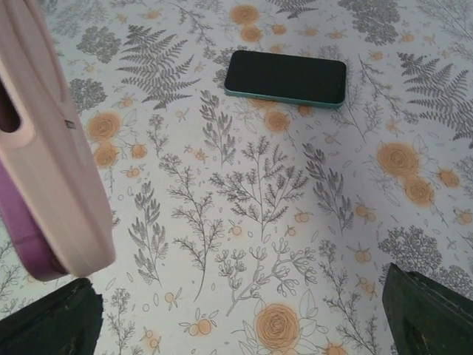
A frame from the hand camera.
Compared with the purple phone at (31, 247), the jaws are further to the right in the image.
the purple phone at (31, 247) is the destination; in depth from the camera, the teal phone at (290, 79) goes closer
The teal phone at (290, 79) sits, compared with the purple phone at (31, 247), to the right in the photo.
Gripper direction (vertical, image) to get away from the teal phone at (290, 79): down.
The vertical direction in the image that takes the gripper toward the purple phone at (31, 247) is up.
